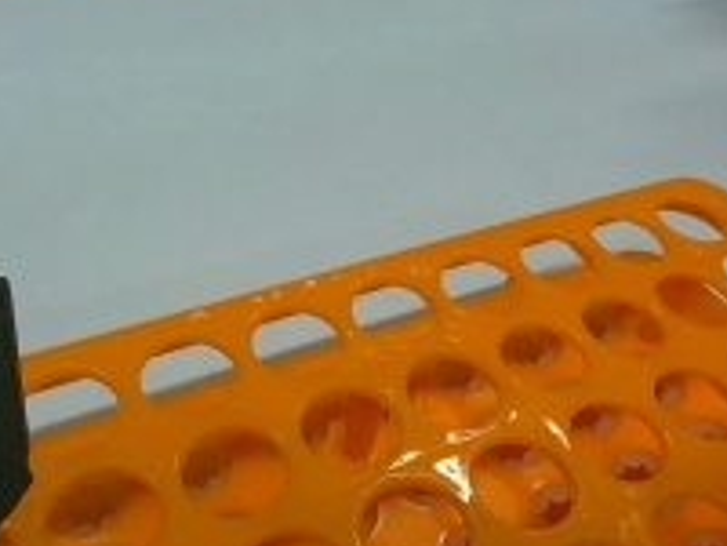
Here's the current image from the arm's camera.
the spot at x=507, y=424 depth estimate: 15 cm.
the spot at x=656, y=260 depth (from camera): 19 cm.
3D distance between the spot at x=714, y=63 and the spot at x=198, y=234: 28 cm.
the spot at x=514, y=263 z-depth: 18 cm.
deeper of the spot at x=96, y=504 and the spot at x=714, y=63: The spot at x=714, y=63.
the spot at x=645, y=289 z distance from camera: 18 cm.
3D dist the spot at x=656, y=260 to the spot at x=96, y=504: 14 cm.
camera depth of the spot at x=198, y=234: 25 cm.
